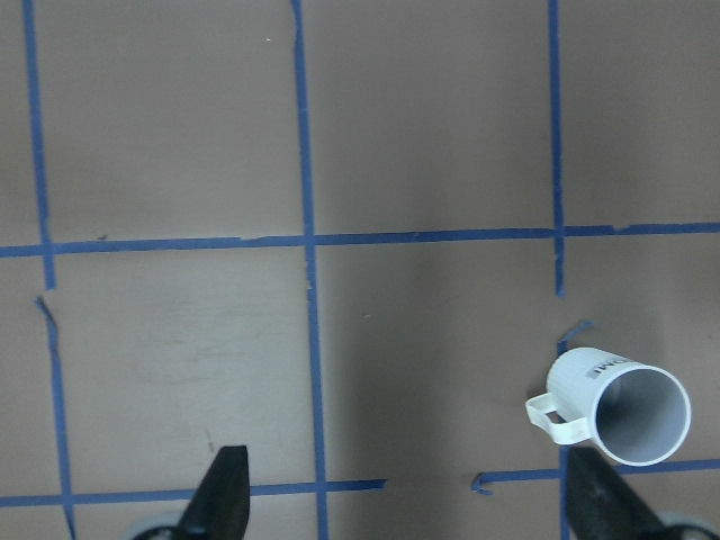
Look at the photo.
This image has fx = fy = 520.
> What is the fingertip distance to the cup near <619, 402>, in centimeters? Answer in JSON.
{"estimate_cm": 43.6}
